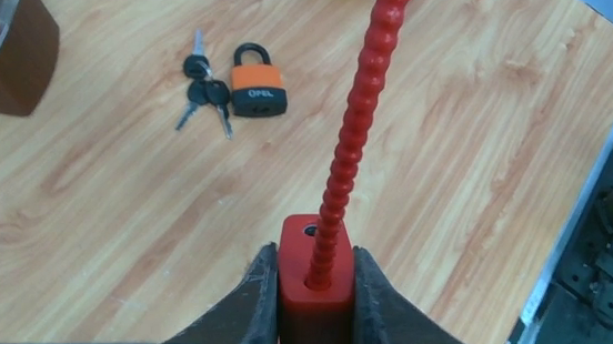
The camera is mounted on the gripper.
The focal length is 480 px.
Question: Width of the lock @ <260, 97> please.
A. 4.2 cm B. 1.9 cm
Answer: A. 4.2 cm

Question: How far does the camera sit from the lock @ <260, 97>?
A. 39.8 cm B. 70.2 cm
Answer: A. 39.8 cm

